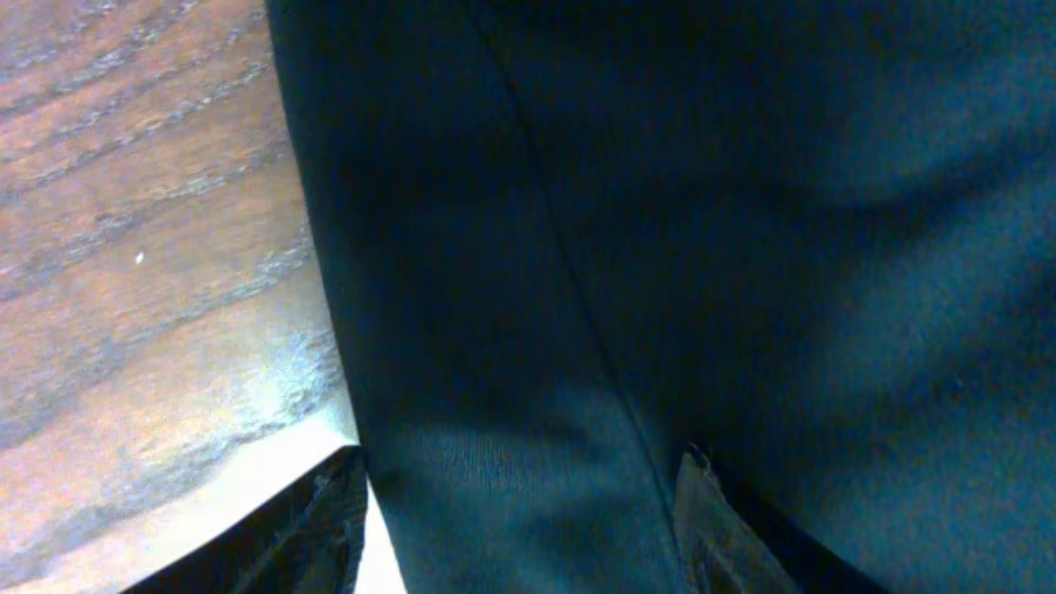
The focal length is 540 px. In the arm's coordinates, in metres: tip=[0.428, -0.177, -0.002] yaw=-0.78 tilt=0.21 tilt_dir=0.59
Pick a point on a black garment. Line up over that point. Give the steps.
Black garment: pixel (683, 208)
Where the gripper would land: (520, 463)
Error right in the picture ≈ 0.029 m
Error up in the picture ≈ 0.049 m
Picture right, in the arm's axes = (cos(yaw), sin(yaw)) = (cos(-0.78), sin(-0.78)) = (0.711, -0.703)
Picture up, in the arm's axes = (-sin(yaw), cos(yaw)) = (0.703, 0.711)
Move = error right * picture right + error up * picture up = 0.029 * (0.711, -0.703) + 0.049 * (0.703, 0.711) = (0.055, 0.014) m
Goal = tip + move = (0.428, -0.177) + (0.055, 0.014) = (0.483, -0.163) m
Length of the move = sqrt(0.055^2 + 0.014^2) = 0.057 m
Lined up to begin with (within 0.02 m)? 0.057 >= 0.02, so no
